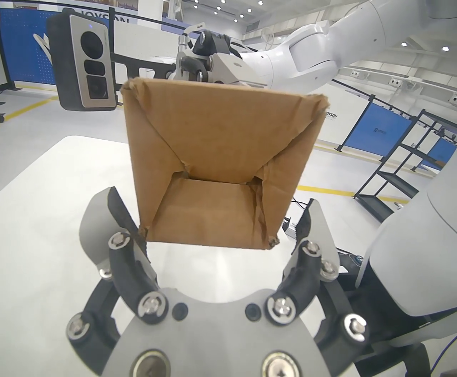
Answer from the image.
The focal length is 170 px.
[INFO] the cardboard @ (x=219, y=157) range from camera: 8.1 cm
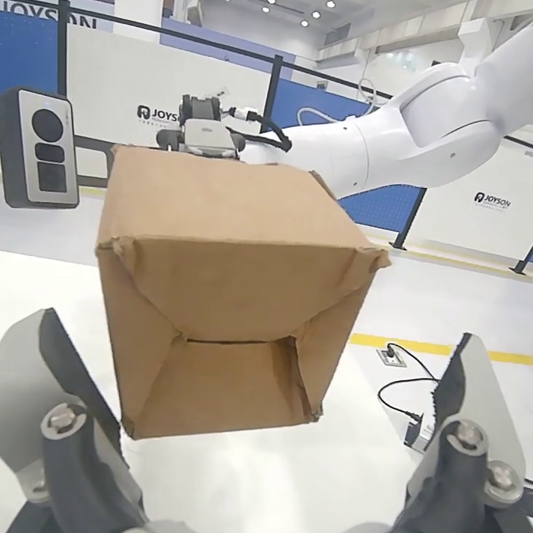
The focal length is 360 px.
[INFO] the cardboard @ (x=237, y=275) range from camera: 10.6 cm
